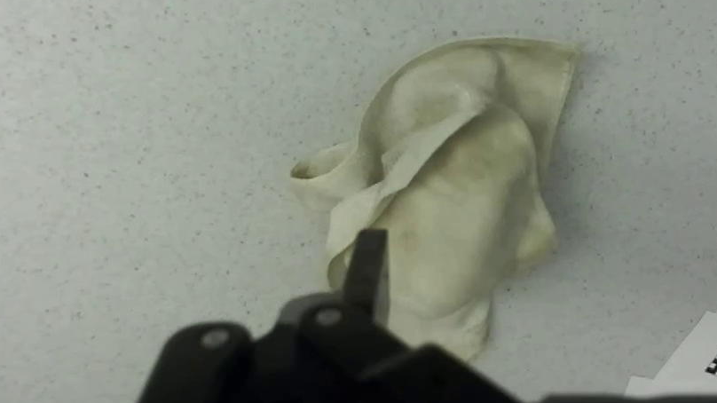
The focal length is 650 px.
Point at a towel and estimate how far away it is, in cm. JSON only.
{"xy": [434, 176], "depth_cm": 35.6}
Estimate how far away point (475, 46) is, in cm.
36.7
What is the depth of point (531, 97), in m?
0.388
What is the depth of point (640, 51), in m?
0.382
